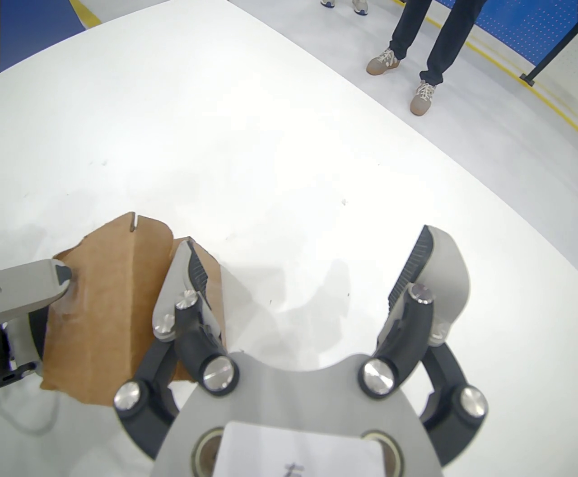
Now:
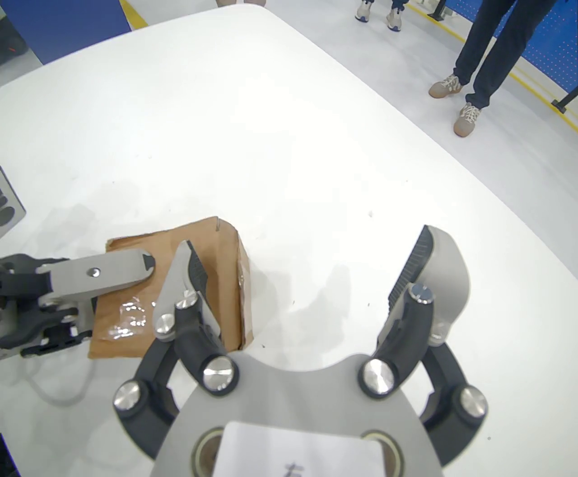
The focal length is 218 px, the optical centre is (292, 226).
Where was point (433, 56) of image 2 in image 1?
hidden
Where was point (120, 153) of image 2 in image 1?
[71, 161]
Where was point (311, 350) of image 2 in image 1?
[296, 351]
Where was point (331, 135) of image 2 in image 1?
[299, 123]
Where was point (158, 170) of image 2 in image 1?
[114, 175]
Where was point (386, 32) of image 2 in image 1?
[353, 16]
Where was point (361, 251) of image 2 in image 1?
[339, 242]
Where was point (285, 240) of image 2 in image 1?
[259, 238]
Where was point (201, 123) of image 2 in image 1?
[158, 121]
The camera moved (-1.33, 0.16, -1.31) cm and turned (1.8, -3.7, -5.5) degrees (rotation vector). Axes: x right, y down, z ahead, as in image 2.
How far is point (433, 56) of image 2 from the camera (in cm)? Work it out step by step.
Match in image 1: hidden, so can't triangulate
Depth ≈ 175.0 cm
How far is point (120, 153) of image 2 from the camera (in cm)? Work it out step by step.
Match in image 1: (71, 161)
Lens distortion: too large to triangulate
Depth ≈ 25.5 cm
